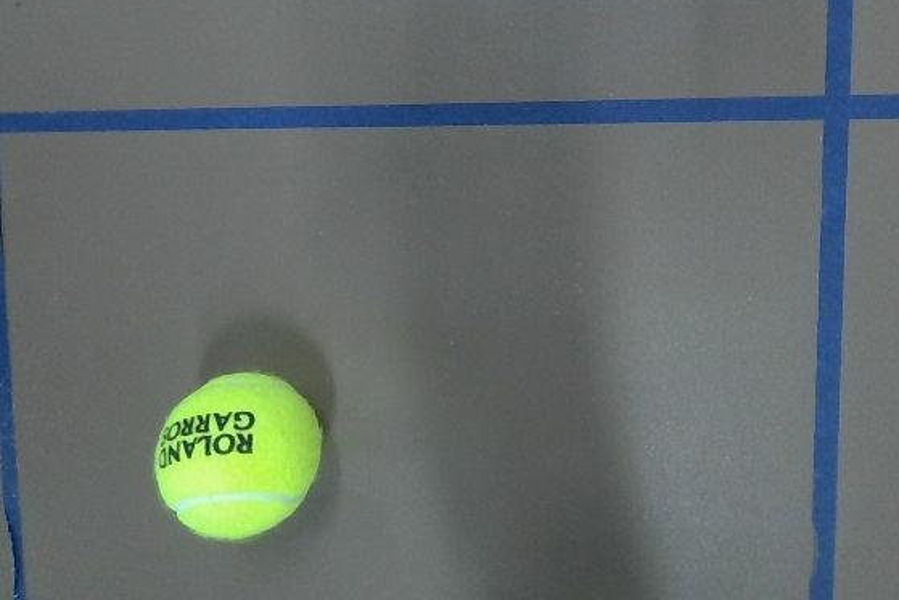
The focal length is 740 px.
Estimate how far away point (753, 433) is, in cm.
32.8
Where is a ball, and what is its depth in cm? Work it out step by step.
Location: (237, 454)
Endpoints: (183, 400), (293, 510)
Apparent span = sqrt((293 - 183)^2 + (510 - 400)^2) = 156 px
Actual span: about 6.6 cm
Distance = focal length * actual span / apparent span = 740 * 6.6 / 156 = 31.3 cm
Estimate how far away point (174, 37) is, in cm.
35.2
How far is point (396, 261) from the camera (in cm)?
34.6
